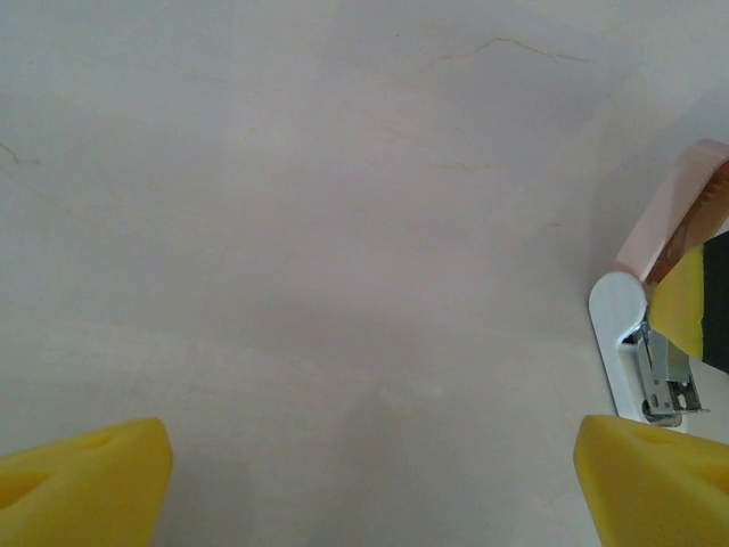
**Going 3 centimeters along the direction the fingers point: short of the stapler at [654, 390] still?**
Yes

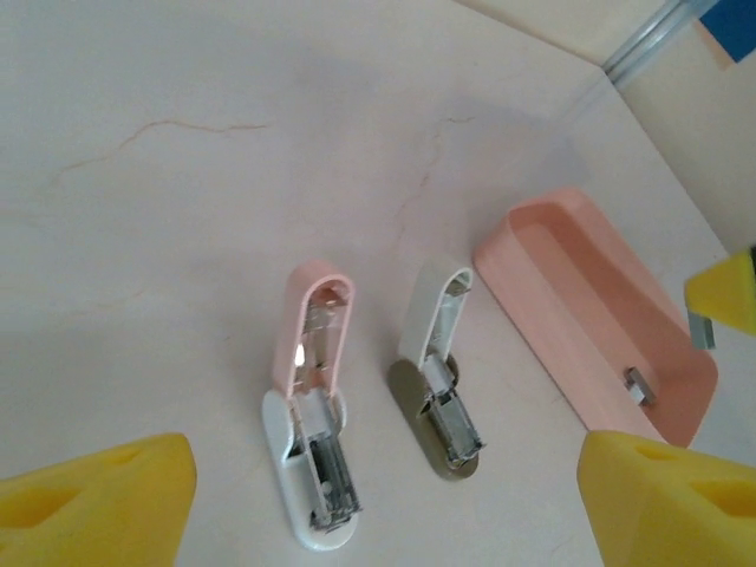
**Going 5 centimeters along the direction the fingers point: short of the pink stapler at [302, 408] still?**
Yes

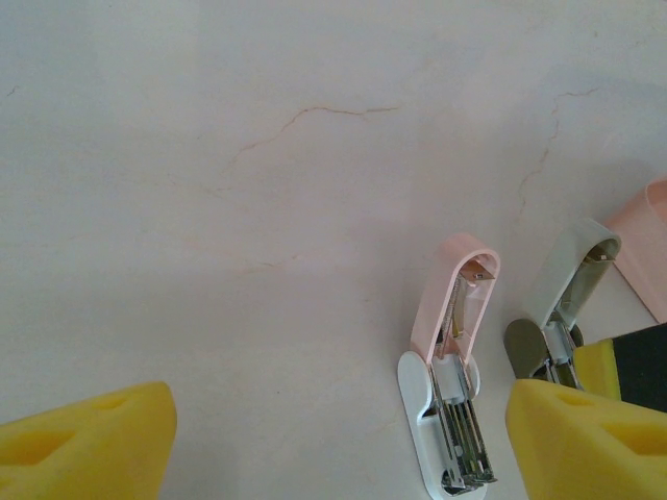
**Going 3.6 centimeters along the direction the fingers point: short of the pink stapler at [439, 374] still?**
Yes

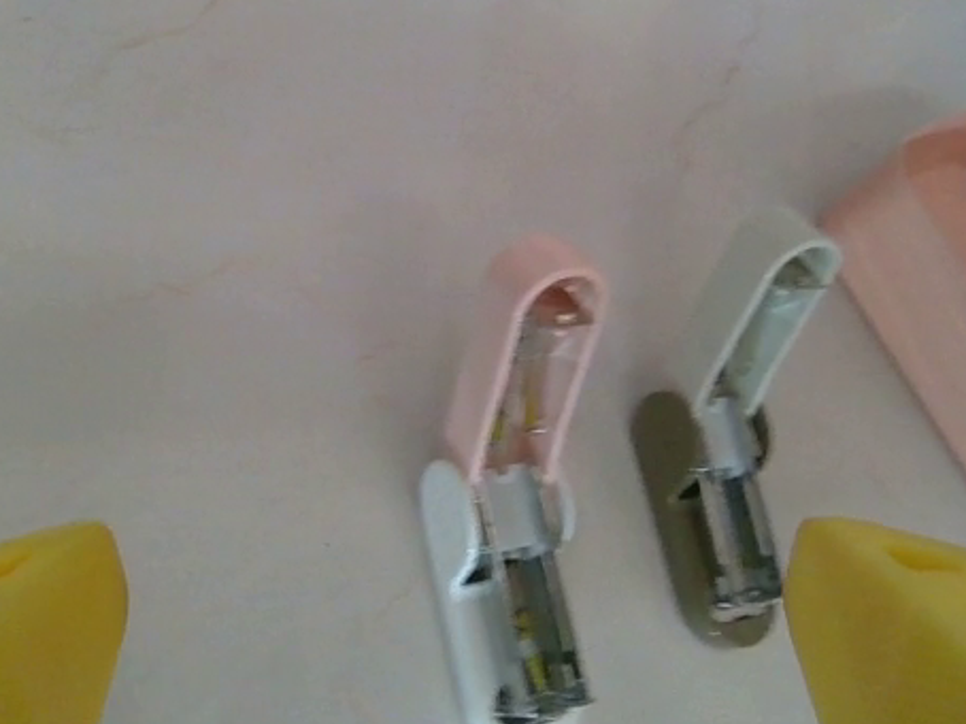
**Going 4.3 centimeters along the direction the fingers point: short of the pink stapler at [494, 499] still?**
Yes

